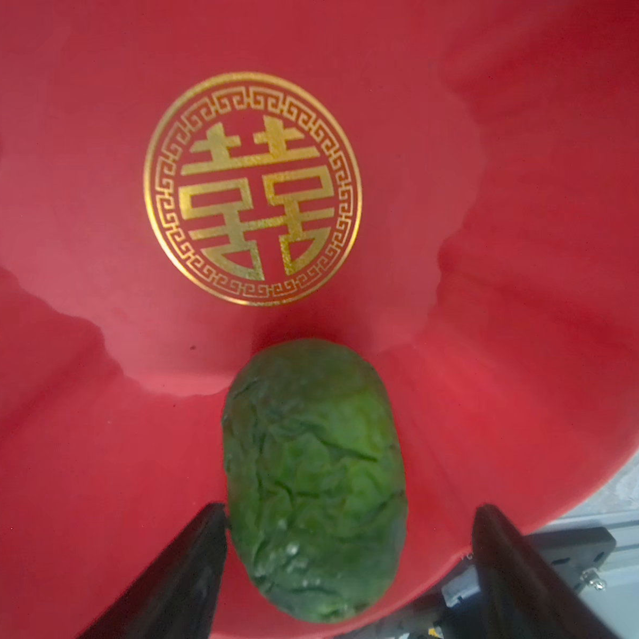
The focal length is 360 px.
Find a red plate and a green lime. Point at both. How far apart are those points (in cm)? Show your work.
Red plate: pixel (31, 387), depth ~ 10.6 cm
Green lime: pixel (313, 476), depth ~ 8.8 cm
Offset across the image ~ 8.7 cm
Depth offset = 10.6 - 8.8 = 1.8 cm
Distance = sqrt(offset across the image**2 + depth offset**2) = sqrt(8.7**2 + 1.8**2) = 8.9 cm
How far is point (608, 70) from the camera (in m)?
0.089
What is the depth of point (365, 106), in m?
0.101
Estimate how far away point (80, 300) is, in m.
0.106
